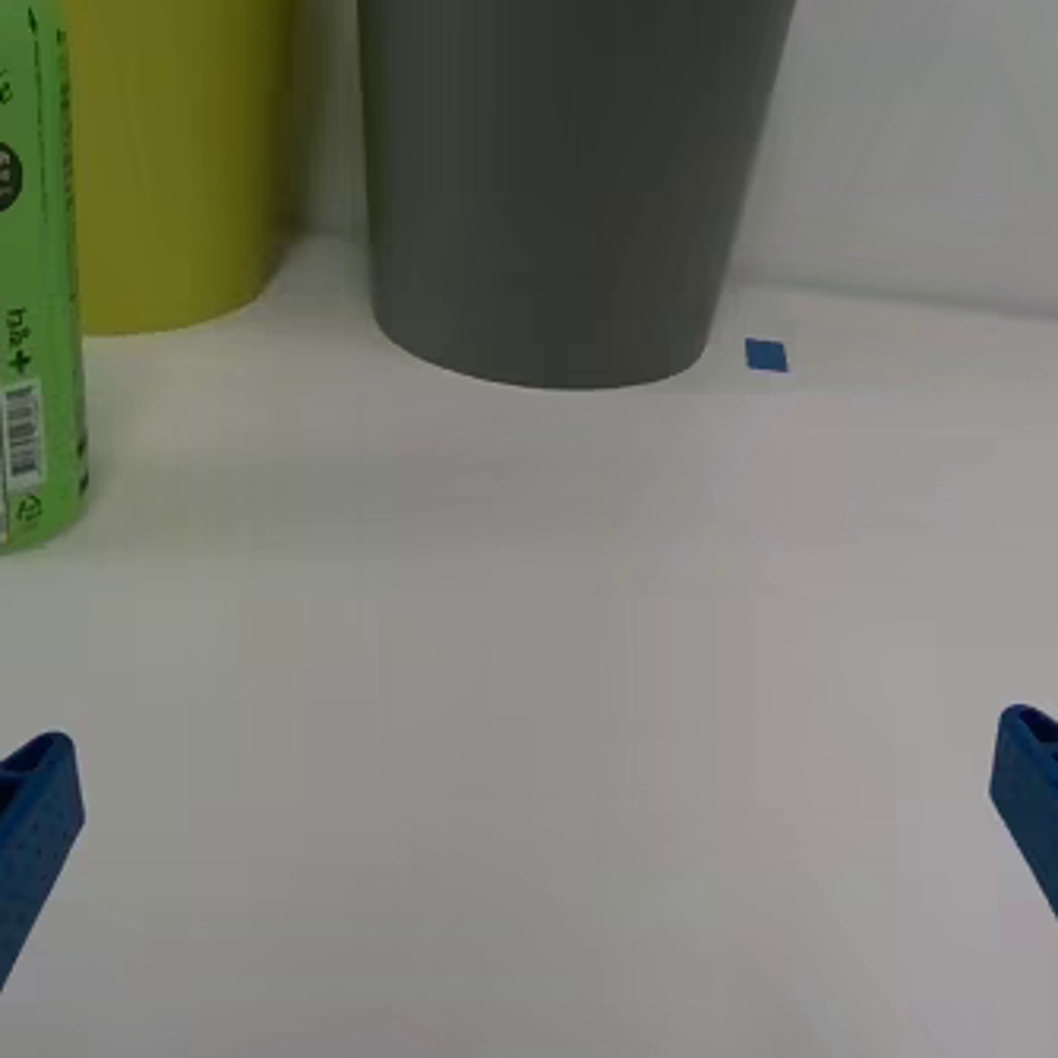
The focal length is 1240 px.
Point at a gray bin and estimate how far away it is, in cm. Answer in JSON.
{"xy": [573, 67], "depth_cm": 45.6}
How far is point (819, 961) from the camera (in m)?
0.26
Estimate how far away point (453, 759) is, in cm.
30.9
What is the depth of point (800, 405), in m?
0.53
